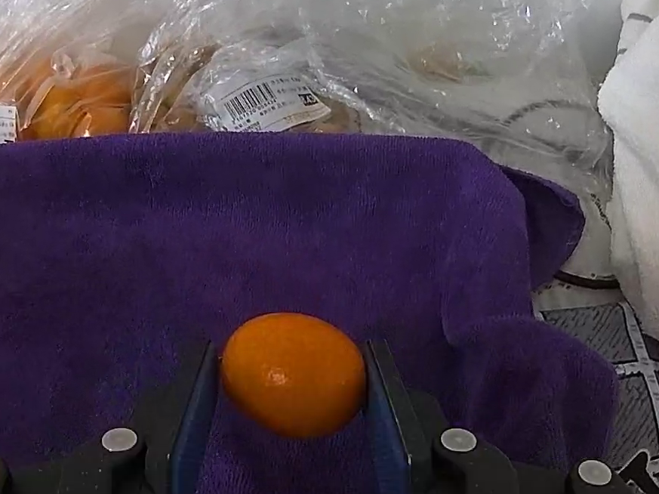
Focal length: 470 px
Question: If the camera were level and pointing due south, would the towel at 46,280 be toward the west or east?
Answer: East

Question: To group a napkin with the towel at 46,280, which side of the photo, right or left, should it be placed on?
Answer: Left

